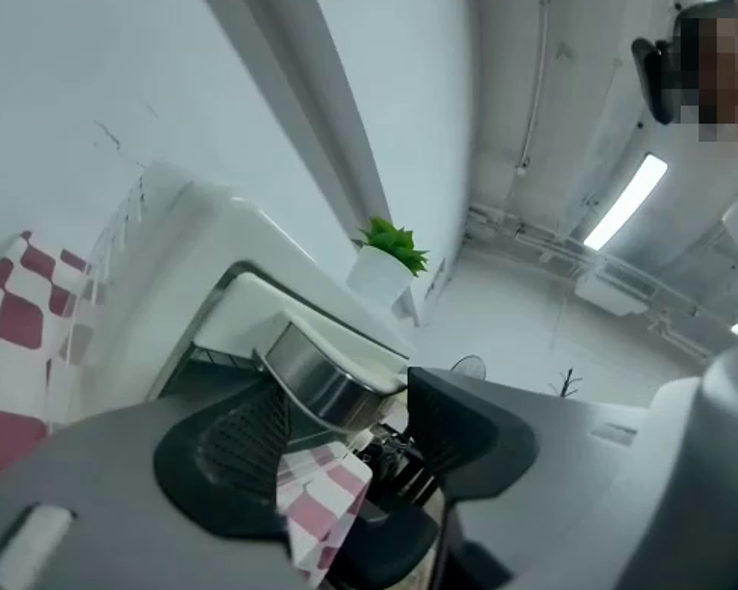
1. Camera-to-spot at (423,373) range? Report lengths in cm.
8.6 centimetres
2. Order the spot at (239,260) and the spot at (429,98) by distance to the camera: which is closest?
The spot at (239,260)
3. Could you check if the spot at (498,364) is closer to the camera than 100 centimetres?
No
